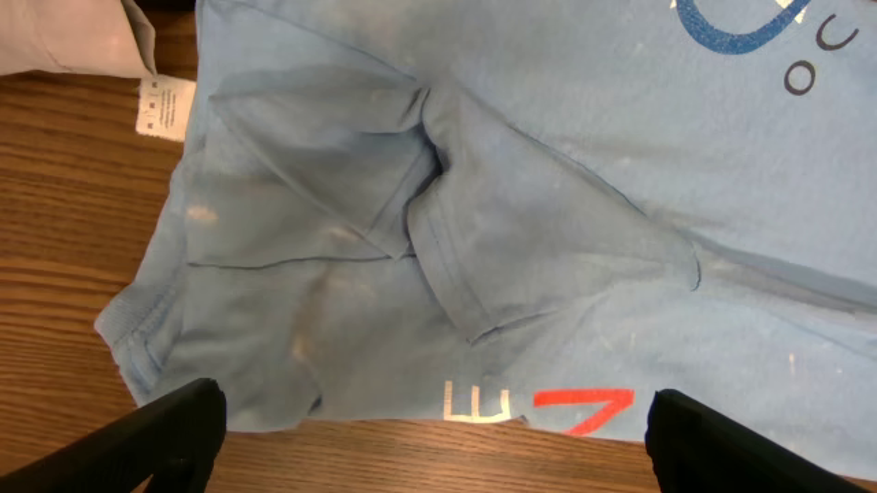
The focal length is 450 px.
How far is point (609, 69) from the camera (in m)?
0.196
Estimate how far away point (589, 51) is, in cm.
19.4
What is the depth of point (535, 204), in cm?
20.7
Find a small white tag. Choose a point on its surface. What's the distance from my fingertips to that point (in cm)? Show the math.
Where the fingertips would meet: pixel (435, 405), depth ≈ 9.5 cm
Small white tag: pixel (166, 91), depth ≈ 19.2 cm
Ahead = object depth − fingertip depth = 19.2 − 9.5 = 9.7 cm
Right of the fingertips ≈ -11.8 cm
Down from the fingertips ≈ -10.2 cm
Total distance = √(ahead² + right² + down²) = √(9.7² + (-11.8)² + (-10.2)²) = 18.4 cm
